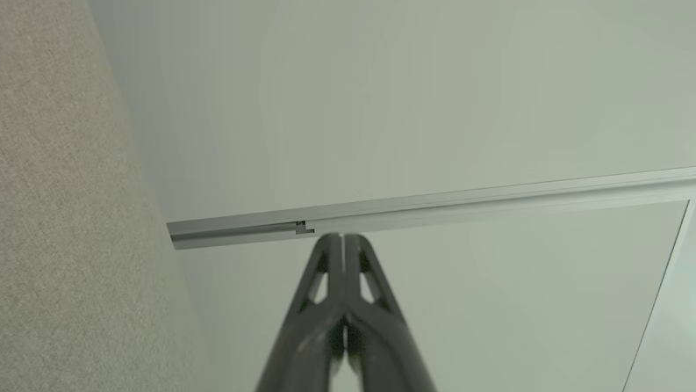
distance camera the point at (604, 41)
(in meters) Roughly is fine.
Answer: 0.56 m.
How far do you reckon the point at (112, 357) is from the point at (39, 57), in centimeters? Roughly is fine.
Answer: 19 cm.
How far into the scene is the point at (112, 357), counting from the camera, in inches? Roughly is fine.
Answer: 11 in.
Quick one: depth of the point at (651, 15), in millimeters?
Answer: 548 mm.
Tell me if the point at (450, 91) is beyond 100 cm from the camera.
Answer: No.
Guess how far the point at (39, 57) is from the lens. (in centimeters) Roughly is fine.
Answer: 23 cm.
